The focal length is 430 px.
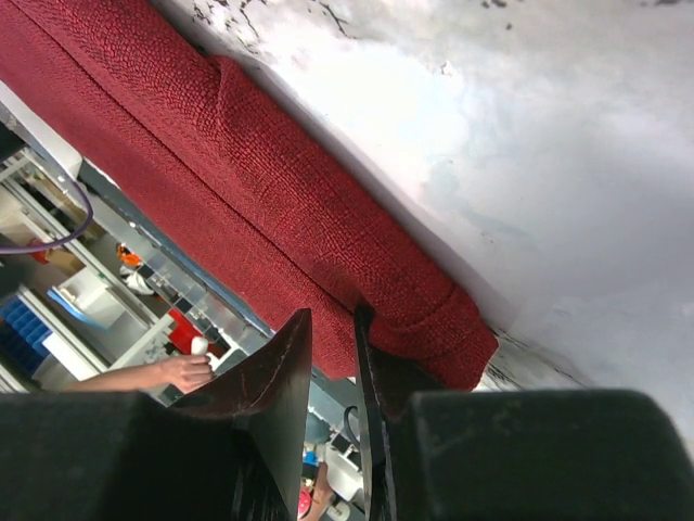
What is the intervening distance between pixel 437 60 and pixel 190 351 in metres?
1.17

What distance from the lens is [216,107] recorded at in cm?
9.8

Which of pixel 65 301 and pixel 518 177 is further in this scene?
pixel 65 301

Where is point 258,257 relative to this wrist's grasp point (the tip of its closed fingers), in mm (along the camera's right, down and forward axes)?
(-29, -22, 13)

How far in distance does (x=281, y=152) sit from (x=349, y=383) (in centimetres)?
26.2

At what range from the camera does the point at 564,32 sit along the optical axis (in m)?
0.04

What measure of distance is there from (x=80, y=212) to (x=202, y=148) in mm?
2764

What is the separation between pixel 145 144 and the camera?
152 millimetres

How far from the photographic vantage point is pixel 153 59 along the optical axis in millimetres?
100

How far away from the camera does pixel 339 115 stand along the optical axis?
8.2cm

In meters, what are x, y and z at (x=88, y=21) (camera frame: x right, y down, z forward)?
(-0.065, -0.060, 0.104)

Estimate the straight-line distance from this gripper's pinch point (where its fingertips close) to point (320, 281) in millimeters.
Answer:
21

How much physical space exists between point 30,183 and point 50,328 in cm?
86.5

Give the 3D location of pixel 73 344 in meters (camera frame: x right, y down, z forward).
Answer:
(-1.359, 0.402, 2.069)

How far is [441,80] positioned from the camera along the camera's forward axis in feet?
0.20

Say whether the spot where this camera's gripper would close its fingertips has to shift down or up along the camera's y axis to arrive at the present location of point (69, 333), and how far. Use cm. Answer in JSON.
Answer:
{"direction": "down", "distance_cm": 33.2}

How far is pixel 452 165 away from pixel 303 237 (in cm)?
4.4

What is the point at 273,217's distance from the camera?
10.8 centimetres

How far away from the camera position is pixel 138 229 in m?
0.47

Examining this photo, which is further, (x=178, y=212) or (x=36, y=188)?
(x=36, y=188)

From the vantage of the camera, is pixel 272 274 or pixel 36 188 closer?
pixel 272 274

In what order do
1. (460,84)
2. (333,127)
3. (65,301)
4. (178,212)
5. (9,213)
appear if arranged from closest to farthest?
(460,84) < (333,127) < (178,212) < (65,301) < (9,213)

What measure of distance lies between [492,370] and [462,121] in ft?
0.28

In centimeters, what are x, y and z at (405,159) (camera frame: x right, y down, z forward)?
(1.0, -1.9, 8.0)

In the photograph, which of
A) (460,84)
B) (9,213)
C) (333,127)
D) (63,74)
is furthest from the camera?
(9,213)

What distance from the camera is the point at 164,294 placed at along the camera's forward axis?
0.97m

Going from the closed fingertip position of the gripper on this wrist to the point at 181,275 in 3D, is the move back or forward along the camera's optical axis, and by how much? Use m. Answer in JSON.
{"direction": "forward", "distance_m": 0.384}
